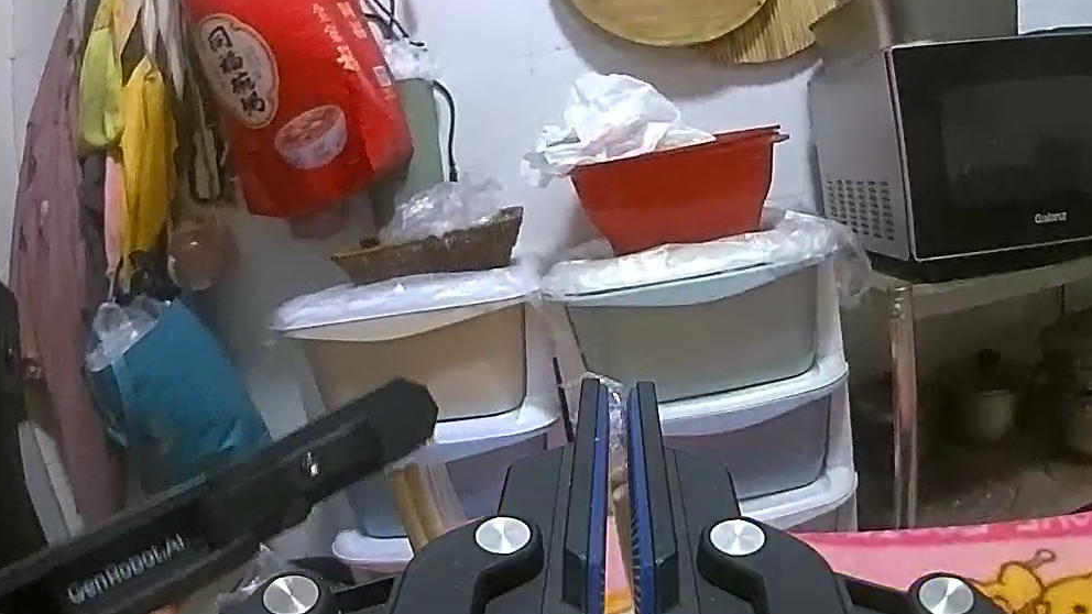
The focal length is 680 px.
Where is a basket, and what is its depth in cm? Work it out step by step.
Pixel: (471, 250)
Edges: (346, 274), (519, 234)
Size in the image = √((519 − 346)² + (274 − 234)²) = 178 px
Physical size ≈ 23.3 cm
Distance from the camera = focal length × physical size ÷ size in the image = 680 × 23.3 ÷ 178 = 89.0 cm
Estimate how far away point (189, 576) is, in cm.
9.5
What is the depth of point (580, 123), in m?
0.89
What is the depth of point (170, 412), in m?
0.88
